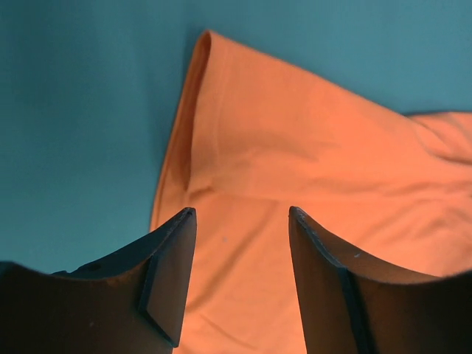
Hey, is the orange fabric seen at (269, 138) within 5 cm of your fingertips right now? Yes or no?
No
